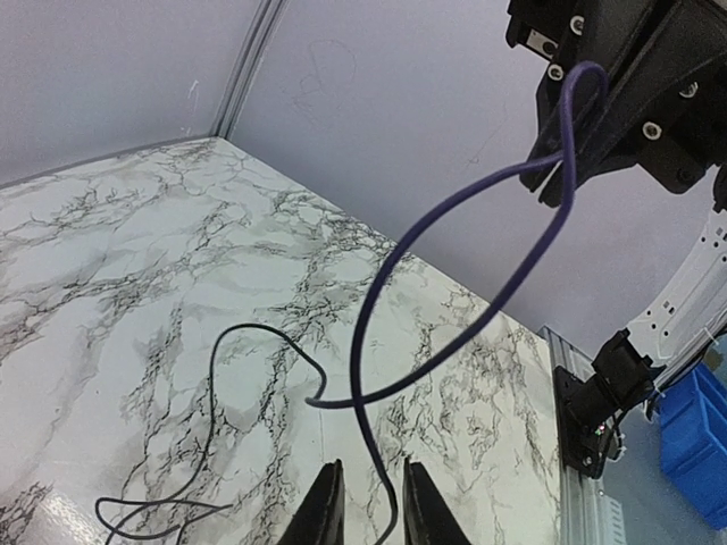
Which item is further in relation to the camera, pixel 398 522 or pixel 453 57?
pixel 453 57

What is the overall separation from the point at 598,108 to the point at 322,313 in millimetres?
358

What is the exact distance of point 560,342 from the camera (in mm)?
641

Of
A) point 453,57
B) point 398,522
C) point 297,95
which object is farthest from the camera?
point 297,95

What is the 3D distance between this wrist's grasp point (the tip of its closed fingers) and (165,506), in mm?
179

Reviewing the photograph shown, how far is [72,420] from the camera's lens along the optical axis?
19.0 cm

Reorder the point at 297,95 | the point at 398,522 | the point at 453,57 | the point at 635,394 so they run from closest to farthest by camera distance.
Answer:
the point at 398,522 < the point at 635,394 < the point at 453,57 < the point at 297,95

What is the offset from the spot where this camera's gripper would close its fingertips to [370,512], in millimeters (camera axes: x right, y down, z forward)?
(-1, 119, 155)

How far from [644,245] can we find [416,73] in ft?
1.573

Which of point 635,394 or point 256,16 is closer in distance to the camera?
point 635,394

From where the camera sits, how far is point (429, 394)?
37.9cm

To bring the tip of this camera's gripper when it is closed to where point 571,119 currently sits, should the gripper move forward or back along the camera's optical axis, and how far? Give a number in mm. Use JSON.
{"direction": "back", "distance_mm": 26}

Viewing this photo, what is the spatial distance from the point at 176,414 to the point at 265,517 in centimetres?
9.5

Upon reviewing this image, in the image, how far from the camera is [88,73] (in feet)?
1.116

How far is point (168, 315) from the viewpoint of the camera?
0.302 metres

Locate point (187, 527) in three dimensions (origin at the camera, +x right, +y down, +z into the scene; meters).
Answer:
(-0.111, 0.151, 0.182)

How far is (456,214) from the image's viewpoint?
626mm

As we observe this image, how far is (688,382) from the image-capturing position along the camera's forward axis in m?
0.559

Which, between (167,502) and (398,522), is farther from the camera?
(398,522)

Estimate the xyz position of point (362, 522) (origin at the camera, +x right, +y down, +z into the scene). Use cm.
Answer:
(-0.5, 17.4, 23.8)

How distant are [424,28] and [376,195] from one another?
0.299 meters

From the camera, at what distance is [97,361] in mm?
232

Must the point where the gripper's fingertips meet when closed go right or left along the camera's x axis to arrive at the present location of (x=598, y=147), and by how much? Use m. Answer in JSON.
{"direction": "right", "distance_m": 0.047}

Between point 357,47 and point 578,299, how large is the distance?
0.581 m

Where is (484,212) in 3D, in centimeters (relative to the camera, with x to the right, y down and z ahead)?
(18.9, -11.1, 61.1)

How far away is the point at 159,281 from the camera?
12.79 inches

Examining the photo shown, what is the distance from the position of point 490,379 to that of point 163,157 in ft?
1.814
